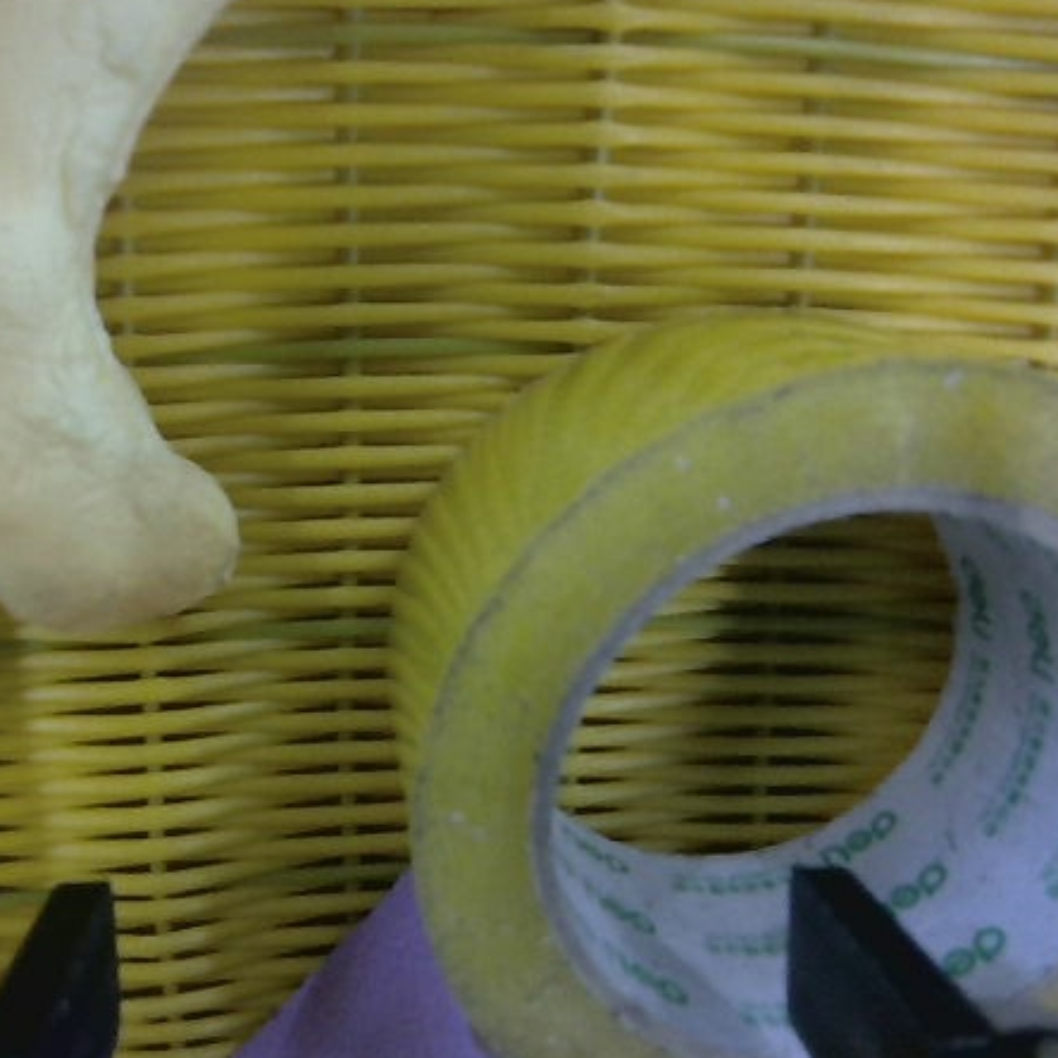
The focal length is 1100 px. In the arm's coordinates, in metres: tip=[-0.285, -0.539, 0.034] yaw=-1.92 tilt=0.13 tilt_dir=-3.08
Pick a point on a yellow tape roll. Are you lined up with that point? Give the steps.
Yellow tape roll: at (549, 523)
Spot straight below the gripper: (446, 904)
Gap right in the image ≈ 0.009 m
Gap up in the image ≈ 0.062 m
Image right, in the arm's axes = (cos(yaw), sin(yaw)) = (cos(-1.92), sin(-1.92)) = (-0.342, -0.940)
Image up, in the arm's axes = (-sin(yaw), cos(yaw)) = (0.940, -0.342)
Move = gap right · image right + gap up · image up = 0.009 · (-0.342, -0.940) + 0.062 · (0.940, -0.342) = (0.055, -0.030) m
Target = tip + move = (-0.285, -0.539) + (0.055, -0.030) = (-0.230, -0.569) m
Length of the move = √(0.055² + (-0.030)²) = 0.063 m
Lined up (within 0.02 m)? 0.063 ≥ 0.02, so no
